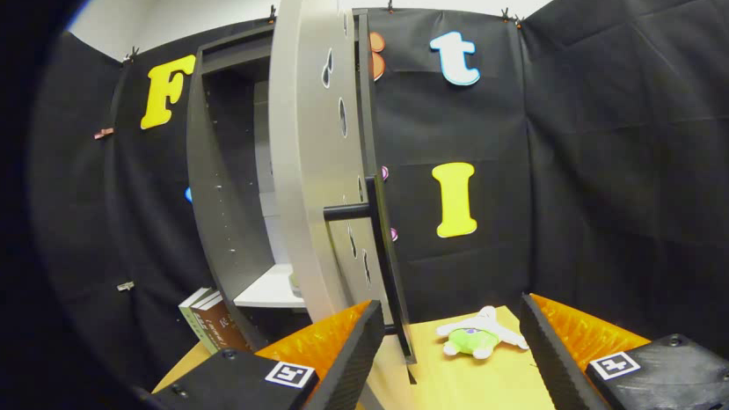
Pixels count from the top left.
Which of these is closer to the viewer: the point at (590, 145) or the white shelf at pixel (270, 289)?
white shelf at pixel (270, 289)
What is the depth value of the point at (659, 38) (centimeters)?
32.1
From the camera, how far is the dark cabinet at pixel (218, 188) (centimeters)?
60.8
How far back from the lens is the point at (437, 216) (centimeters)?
106.7
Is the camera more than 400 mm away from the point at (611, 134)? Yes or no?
yes
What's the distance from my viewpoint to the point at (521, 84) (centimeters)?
102.5
